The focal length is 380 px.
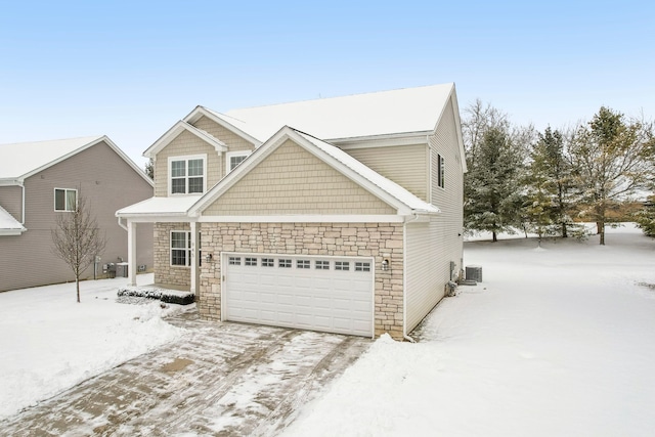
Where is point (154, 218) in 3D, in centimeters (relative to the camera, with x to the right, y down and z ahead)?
(-661, 0, 1445)

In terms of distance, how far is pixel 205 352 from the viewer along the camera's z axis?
8.77 meters

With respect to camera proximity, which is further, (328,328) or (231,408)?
(328,328)

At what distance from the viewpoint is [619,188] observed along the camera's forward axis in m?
29.1

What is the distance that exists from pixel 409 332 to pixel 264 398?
491 cm

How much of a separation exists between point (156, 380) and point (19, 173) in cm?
1610

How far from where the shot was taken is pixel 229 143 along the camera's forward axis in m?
14.9

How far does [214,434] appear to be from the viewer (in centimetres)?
540

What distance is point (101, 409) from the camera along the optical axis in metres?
6.17

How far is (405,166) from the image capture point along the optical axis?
40.8 feet

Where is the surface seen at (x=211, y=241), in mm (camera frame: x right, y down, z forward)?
(-3560, 690, 11609)

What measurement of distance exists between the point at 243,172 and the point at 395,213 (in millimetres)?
4653

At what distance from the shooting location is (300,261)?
10.6m

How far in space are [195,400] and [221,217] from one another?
5.95 m

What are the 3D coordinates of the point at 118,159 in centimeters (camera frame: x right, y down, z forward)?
(-1243, -353, 2250)

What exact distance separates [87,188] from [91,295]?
24.9 ft

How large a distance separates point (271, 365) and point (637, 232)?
39217mm

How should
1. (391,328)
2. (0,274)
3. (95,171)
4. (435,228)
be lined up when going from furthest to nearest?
(95,171), (0,274), (435,228), (391,328)

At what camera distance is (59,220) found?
62.3 feet

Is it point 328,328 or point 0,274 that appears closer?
point 328,328

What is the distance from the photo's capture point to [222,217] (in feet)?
37.4

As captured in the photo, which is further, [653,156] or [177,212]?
[653,156]

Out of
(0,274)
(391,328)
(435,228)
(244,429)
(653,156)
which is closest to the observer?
(244,429)
